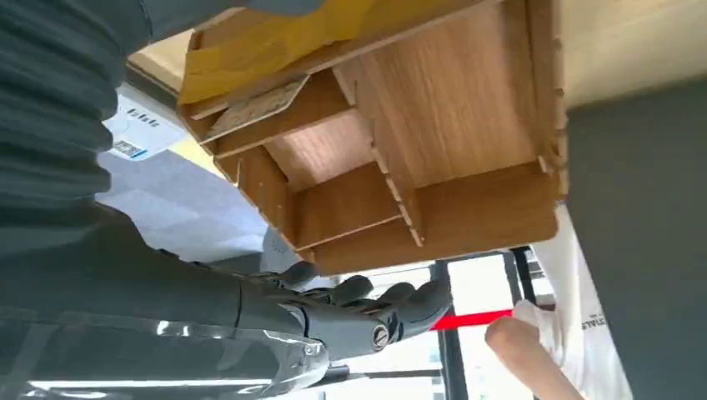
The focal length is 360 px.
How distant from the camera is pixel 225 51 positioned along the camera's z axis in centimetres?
21.1

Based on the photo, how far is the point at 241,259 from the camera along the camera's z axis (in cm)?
368.7

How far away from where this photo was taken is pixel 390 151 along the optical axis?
0.242 metres

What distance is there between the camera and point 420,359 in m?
3.776

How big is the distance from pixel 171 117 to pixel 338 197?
14.5 cm

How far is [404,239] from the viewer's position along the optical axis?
0.955 ft

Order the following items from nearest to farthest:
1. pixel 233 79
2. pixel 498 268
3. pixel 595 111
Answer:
pixel 233 79 < pixel 595 111 < pixel 498 268

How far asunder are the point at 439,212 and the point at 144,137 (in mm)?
249

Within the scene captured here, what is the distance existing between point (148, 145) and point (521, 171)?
1.005ft

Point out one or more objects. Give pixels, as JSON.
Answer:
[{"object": "pale patterned card", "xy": [250, 108]}]

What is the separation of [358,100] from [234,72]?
2.81 inches

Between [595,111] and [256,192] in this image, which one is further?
[595,111]

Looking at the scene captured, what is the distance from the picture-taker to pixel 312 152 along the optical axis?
0.926 ft

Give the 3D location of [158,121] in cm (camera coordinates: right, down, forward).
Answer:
(-15.1, -6.3, 27.8)

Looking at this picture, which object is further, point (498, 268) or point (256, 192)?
point (498, 268)

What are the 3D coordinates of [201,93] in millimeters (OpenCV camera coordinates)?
(-88, -63, 207)

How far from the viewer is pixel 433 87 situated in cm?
23.9

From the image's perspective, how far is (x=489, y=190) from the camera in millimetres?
281
